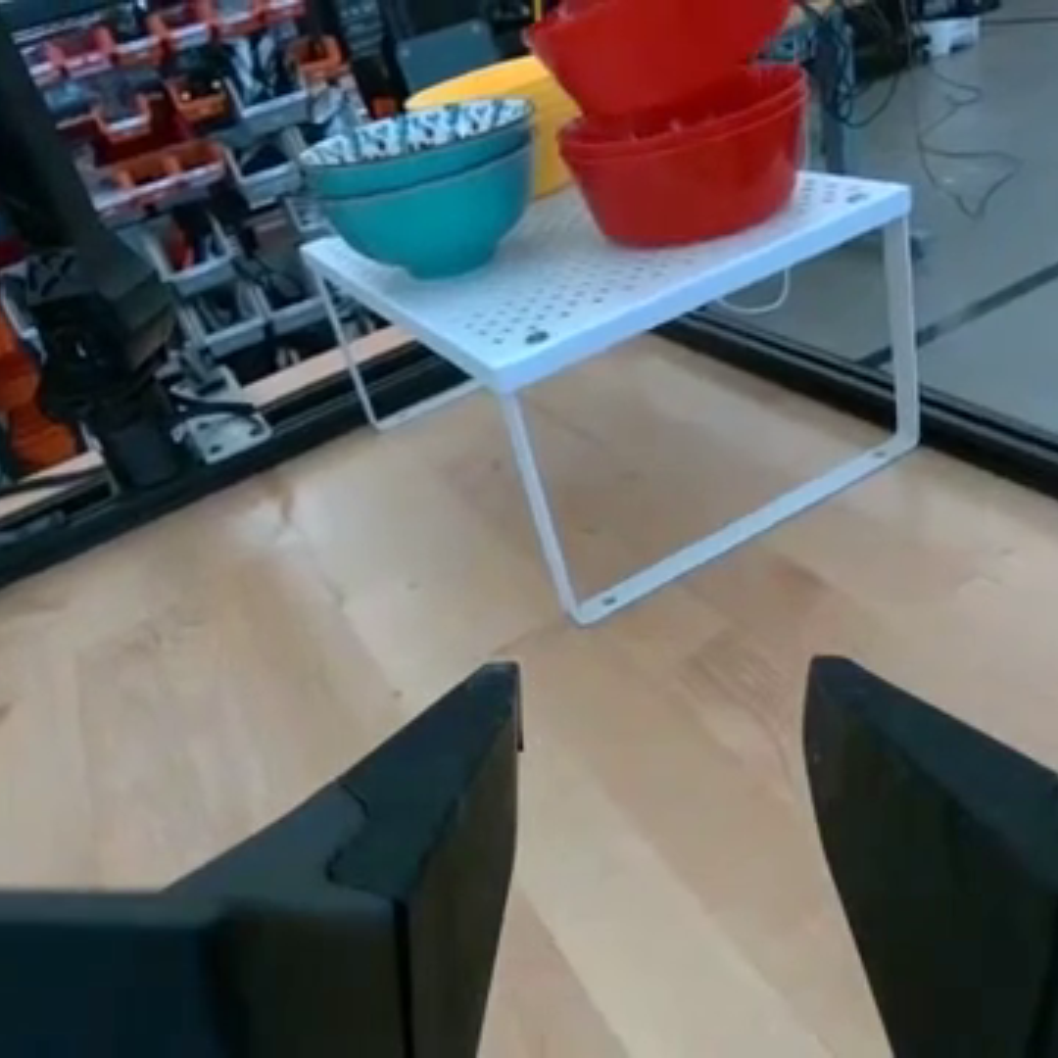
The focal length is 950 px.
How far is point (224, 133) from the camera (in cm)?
213.3
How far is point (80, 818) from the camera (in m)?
0.42
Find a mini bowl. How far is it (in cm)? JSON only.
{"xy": [430, 230], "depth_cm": 45.1}
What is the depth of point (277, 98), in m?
2.10
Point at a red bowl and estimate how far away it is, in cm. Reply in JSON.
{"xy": [633, 54], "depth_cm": 40.5}
